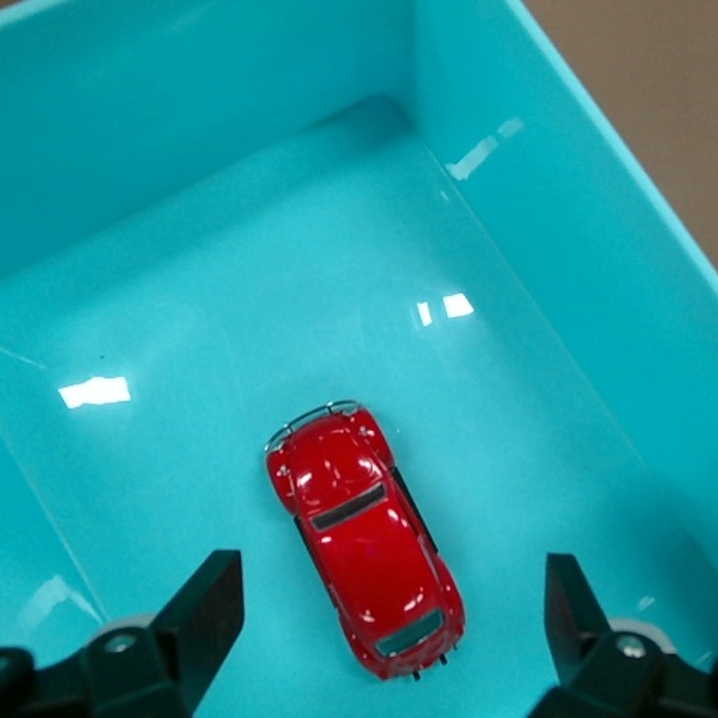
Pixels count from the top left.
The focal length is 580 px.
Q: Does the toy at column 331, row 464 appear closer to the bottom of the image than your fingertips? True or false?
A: False.
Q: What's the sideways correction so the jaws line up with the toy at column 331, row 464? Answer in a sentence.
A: Taken left-right from the claw, the toy at column 331, row 464 is located 2.8cm left.
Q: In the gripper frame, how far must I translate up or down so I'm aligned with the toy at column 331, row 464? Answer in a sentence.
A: To bring the jaws onto the toy at column 331, row 464 vertically in the wrist view, the gripper should travel 1.5cm up.
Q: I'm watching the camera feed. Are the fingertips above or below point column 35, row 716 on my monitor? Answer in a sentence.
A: The fingertips appear above point column 35, row 716 in the frame.
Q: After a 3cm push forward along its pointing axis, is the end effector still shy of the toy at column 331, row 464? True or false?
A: true
